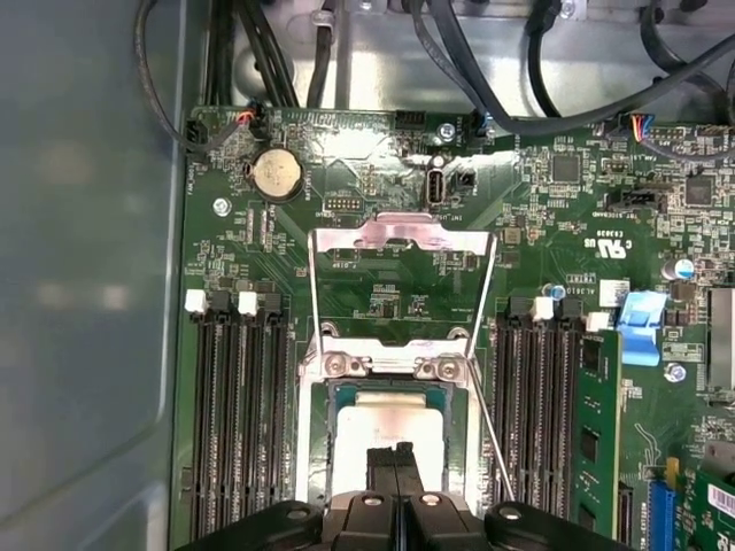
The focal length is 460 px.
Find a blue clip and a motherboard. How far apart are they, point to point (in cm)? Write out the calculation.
Blue clip: at (639, 320), depth ~ 18.8 cm
Motherboard: at (603, 303), depth ~ 19.2 cm
Gap in the image plane ~ 1.4 cm
Depth gap = 19.2 - 18.8 = 0.4 cm
Total distance = sqrt(gap in the image plane**2 + depth gap**2) = sqrt(1.4**2 + 0.4**2) = 1.5 cm
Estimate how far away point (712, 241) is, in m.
0.193
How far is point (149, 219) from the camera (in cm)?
16.9
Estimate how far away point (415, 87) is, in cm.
20.9
